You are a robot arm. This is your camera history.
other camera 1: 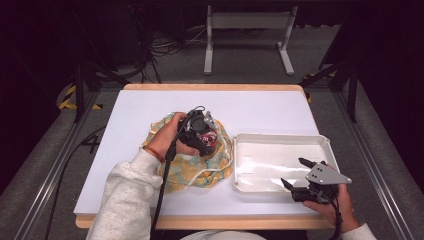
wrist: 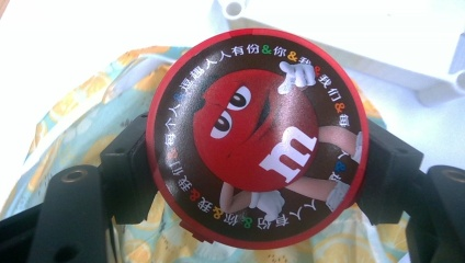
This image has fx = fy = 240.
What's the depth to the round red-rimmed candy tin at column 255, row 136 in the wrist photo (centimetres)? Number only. 8.3
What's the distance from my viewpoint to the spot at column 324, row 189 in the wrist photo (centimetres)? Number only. 8.1
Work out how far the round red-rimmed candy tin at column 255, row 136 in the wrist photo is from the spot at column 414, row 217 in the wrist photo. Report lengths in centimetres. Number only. 5.2
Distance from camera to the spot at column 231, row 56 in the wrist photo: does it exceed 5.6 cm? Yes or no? yes
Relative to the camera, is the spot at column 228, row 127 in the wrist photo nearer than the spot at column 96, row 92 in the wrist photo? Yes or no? yes
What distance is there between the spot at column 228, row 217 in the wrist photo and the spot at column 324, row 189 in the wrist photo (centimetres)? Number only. 3.5
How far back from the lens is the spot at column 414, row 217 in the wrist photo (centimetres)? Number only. 6.7
